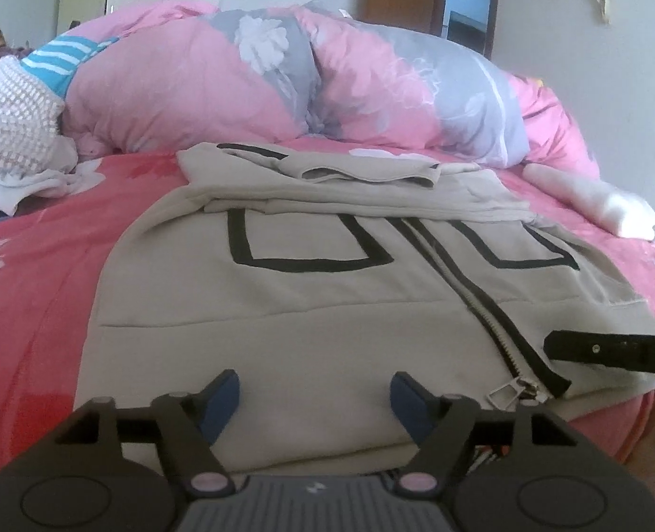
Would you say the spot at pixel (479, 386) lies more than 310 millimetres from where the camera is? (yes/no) No
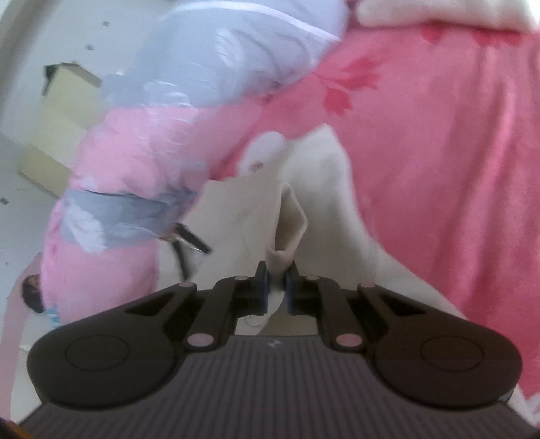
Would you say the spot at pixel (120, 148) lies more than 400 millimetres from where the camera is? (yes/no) No
